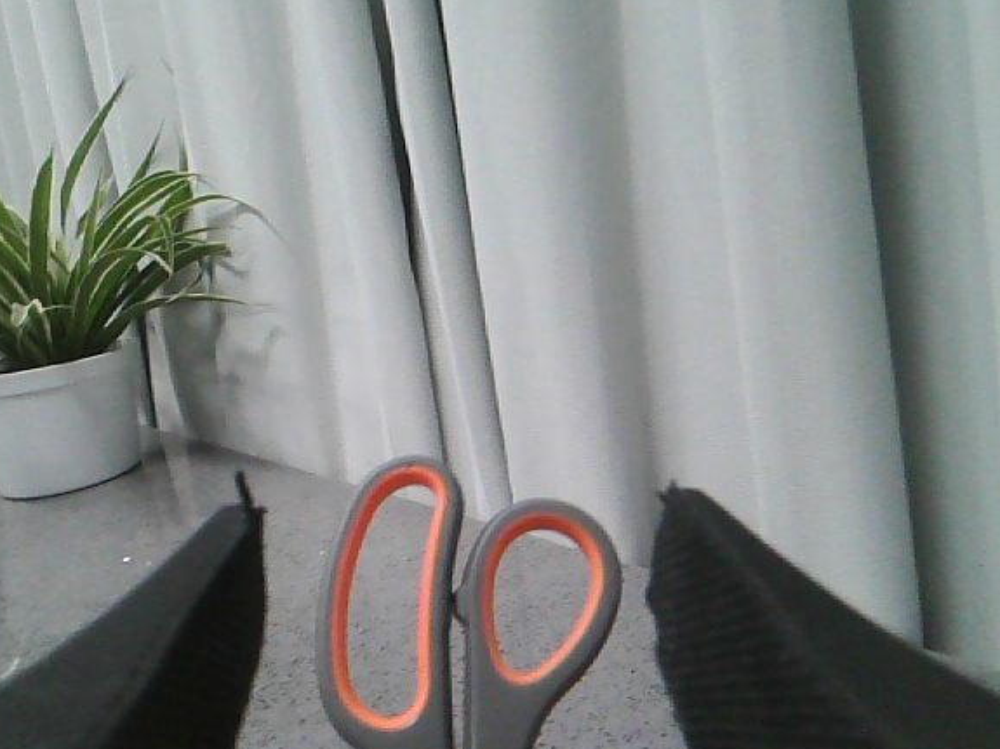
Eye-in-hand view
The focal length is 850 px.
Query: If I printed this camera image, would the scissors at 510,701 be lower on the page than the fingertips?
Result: Yes.
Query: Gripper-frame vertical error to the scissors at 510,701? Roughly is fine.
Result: Down by 3 inches.
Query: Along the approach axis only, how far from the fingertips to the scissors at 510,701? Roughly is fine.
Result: 2 inches.
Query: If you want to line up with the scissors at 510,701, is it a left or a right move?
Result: Right.
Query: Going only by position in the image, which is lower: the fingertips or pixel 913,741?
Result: Pixel 913,741.
